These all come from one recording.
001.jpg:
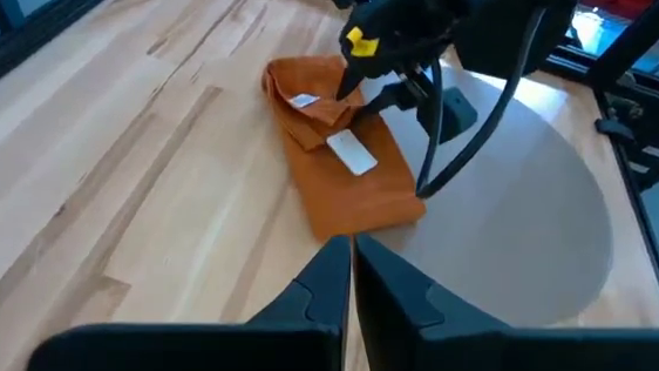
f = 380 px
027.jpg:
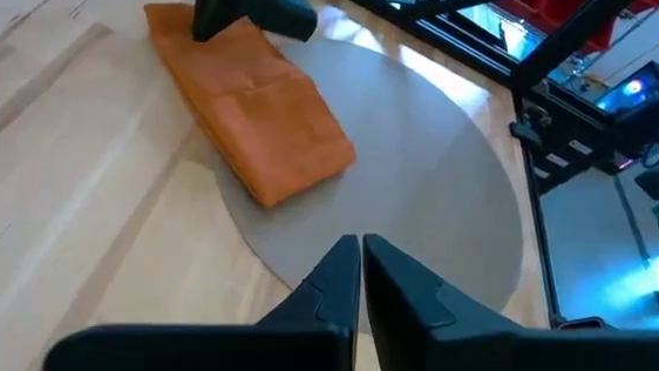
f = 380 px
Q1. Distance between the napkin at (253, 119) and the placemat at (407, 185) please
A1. ~179 mm

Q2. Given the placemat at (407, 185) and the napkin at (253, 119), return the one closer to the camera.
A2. The napkin

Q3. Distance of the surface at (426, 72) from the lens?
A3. ~556 mm

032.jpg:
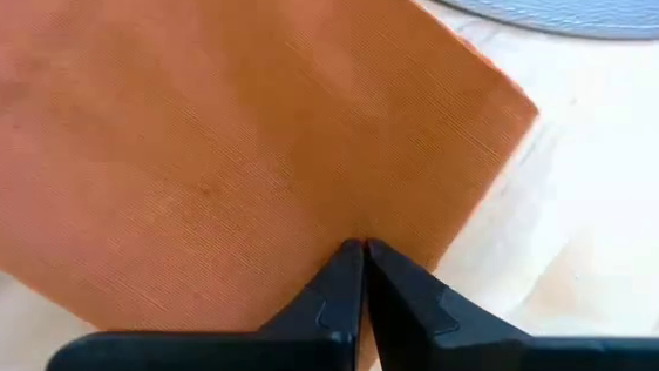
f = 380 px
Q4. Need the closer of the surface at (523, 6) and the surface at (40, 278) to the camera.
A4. The surface at (40, 278)

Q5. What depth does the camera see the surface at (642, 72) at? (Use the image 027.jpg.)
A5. ~2234 mm

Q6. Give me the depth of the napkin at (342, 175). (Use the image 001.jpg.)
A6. ~380 mm

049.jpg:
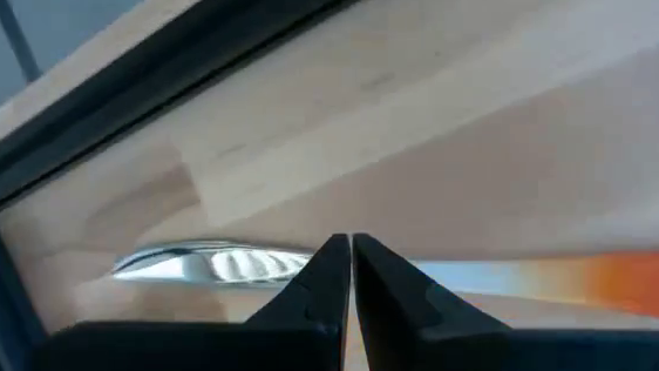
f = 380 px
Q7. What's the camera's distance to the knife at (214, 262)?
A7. ~161 mm

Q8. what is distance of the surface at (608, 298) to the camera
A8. ~124 mm

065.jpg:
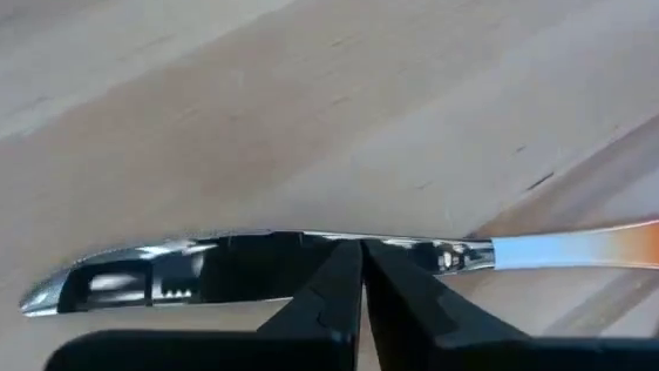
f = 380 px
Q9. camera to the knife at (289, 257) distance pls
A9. ~106 mm

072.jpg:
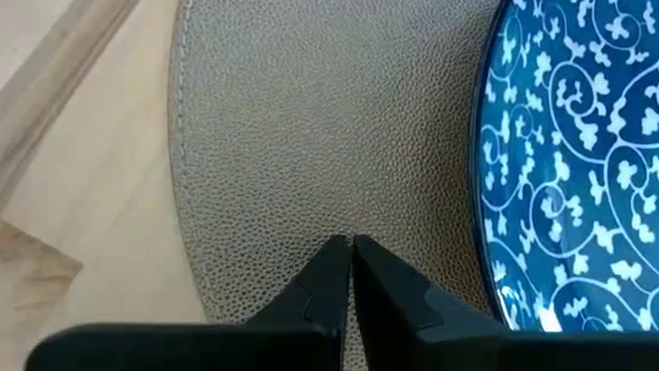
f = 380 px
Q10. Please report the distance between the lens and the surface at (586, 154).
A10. ~130 mm

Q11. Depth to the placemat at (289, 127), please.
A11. ~112 mm

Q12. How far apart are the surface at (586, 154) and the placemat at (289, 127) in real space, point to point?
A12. ~100 mm

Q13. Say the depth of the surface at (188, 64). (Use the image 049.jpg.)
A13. ~138 mm

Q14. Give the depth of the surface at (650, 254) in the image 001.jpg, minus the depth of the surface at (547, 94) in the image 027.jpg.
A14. -198 mm

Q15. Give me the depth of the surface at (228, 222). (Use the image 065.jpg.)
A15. ~105 mm

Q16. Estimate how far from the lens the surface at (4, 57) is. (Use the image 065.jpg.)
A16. ~90 mm

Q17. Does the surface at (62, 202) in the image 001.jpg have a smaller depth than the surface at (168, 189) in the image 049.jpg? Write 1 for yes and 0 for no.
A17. 0

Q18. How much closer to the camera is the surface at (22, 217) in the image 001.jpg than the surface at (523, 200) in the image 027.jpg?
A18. 195 mm

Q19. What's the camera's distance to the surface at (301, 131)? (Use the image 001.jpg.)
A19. ~397 mm

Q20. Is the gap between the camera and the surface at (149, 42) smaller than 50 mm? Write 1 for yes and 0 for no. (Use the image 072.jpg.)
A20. 0

